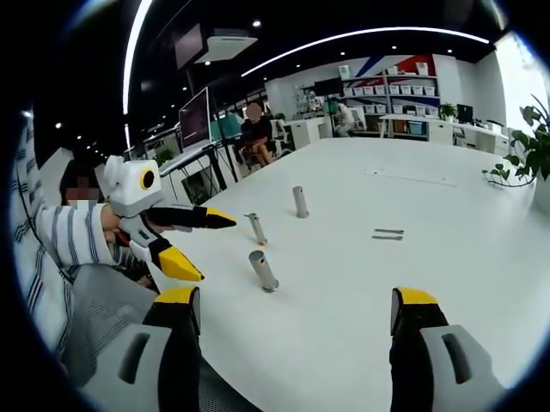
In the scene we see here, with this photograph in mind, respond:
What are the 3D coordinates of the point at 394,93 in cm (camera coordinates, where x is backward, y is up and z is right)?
(-345.2, 311.3, 287.2)

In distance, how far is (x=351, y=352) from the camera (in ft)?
0.45

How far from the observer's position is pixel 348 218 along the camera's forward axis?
0.34 meters

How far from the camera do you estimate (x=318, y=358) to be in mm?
141

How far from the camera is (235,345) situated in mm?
169

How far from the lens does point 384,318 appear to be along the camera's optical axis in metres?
0.16

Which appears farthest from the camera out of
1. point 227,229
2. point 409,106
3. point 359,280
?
point 409,106

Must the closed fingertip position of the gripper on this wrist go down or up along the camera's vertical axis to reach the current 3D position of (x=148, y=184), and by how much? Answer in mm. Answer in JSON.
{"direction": "up", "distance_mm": 95}

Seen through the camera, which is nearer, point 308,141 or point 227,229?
point 227,229

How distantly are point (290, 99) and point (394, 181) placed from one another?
20.250 ft

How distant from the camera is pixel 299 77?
4970 mm

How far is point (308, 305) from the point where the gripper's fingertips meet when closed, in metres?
0.10

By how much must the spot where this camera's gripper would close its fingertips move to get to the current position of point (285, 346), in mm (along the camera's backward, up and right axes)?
(-36, -90, -5)

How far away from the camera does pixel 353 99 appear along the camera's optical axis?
172.10 inches

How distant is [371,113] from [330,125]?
5.590ft

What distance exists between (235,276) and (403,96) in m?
5.42

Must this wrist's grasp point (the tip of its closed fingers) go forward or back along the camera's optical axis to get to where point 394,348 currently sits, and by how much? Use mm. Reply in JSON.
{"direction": "back", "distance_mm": 71}

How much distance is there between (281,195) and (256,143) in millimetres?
1926

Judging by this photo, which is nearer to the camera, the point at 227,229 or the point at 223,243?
the point at 223,243

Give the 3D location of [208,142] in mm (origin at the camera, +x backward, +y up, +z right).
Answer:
(-646, 273, -313)

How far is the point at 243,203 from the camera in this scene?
512 millimetres

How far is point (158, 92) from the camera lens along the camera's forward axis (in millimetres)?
2808

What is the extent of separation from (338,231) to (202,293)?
0.845ft

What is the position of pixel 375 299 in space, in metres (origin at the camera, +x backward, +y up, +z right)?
(-0.186, -0.110, 0.110)

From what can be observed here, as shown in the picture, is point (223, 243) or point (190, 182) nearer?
point (223, 243)

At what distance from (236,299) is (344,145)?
0.88 m

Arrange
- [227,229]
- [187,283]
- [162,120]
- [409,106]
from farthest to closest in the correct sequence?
[162,120]
[409,106]
[227,229]
[187,283]
